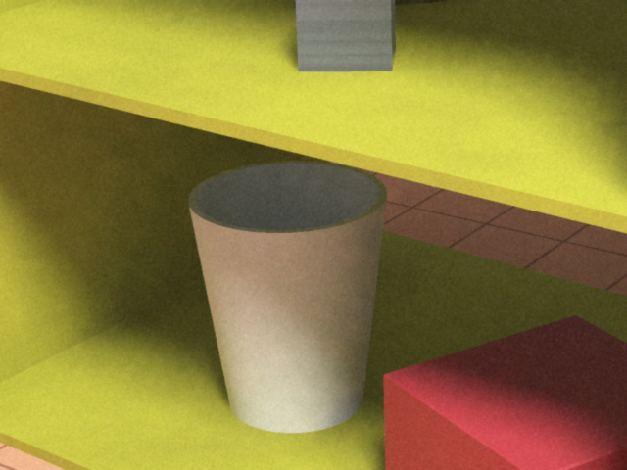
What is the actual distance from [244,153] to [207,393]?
0.154 meters

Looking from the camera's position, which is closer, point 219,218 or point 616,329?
point 219,218

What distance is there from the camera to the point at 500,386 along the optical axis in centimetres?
64.1

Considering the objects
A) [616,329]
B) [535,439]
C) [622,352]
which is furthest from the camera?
[616,329]

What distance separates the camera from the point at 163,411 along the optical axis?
2.437 ft

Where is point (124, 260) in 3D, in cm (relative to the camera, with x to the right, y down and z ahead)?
(-8.6, 1.2, 81.8)

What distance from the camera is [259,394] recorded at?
717 millimetres

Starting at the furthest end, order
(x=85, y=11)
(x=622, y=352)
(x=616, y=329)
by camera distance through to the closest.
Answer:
(x=616, y=329) → (x=85, y=11) → (x=622, y=352)

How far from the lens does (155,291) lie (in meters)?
0.839

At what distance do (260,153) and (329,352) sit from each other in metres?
0.194

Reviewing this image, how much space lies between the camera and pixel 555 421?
2.018 ft

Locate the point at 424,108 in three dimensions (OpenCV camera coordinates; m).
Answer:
(0.037, -0.042, 0.597)

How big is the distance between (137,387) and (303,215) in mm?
102

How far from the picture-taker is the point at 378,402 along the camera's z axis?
74.4cm

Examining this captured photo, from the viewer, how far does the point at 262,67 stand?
0.647 m

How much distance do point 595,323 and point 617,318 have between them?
12 mm

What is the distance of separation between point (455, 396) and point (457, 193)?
0.351 meters

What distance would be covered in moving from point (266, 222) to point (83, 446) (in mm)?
120

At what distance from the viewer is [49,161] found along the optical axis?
76.7 cm

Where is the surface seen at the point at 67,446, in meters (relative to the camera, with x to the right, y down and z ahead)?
(-0.099, 0.084, 0.719)

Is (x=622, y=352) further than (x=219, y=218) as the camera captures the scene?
No

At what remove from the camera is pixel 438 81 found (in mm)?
624

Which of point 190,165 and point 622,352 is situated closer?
point 622,352
